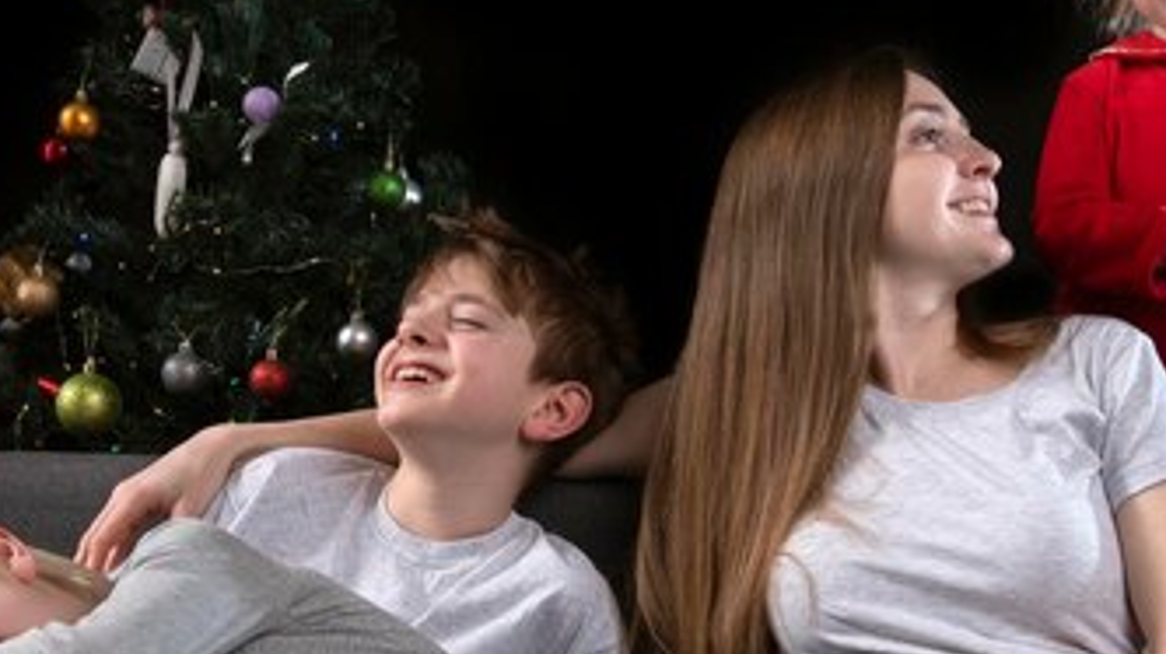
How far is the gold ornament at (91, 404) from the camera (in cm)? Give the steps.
Opposite edges: (61, 428), (112, 381)
Real size ≈ 9.8 cm
Size in the image = √((112 − 61)² + (428 − 381)²) = 69 px
Focal length ≈ 2470 px
Depth = focal length × real size ÷ size in the image = 2470 × 9.8 ÷ 69 = 350.8 cm
